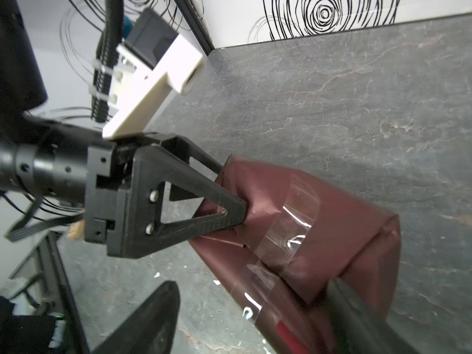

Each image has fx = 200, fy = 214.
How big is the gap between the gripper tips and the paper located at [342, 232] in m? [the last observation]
0.054 meters.
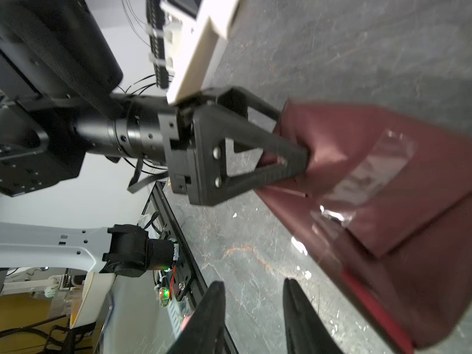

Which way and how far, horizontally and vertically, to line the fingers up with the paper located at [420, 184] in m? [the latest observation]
Right: 0.076 meters, up: 0.045 meters.
